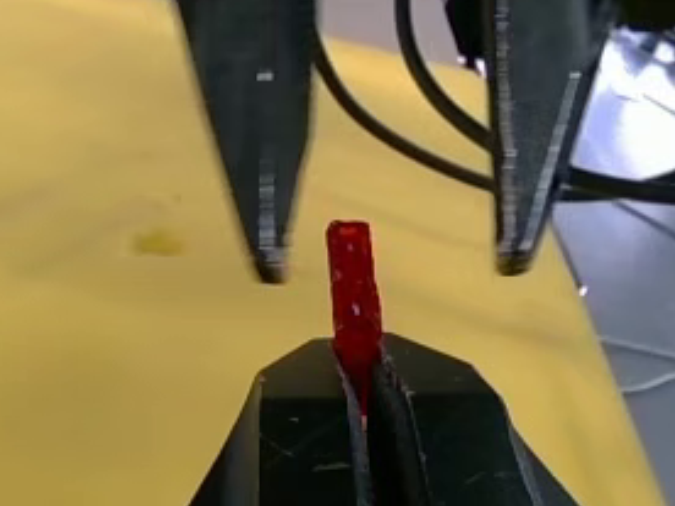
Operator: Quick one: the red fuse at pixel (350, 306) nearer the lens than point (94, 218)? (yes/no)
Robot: yes
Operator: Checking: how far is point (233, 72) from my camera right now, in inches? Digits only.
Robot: 4.4
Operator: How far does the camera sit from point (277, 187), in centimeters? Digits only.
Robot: 11.1
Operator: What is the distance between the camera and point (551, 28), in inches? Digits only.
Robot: 4.3
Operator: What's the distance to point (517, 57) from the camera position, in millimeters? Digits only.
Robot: 109
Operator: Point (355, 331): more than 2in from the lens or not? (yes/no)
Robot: yes
